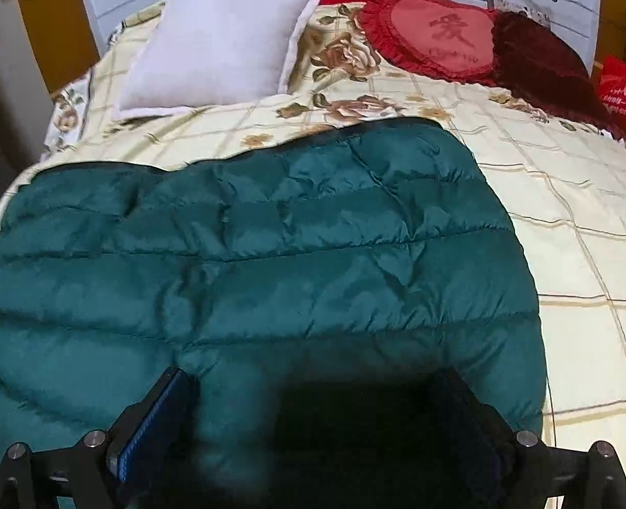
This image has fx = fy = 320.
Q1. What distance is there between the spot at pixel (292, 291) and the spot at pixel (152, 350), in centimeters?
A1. about 6.6 cm

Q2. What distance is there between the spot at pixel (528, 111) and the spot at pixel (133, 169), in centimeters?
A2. about 79.4 cm

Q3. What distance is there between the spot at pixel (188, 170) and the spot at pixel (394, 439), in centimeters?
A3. about 20.2 cm

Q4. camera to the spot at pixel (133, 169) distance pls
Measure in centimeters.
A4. about 20.9 cm

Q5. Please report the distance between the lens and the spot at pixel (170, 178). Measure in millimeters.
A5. about 198 mm

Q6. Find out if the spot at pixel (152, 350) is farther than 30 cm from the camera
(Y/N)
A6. N

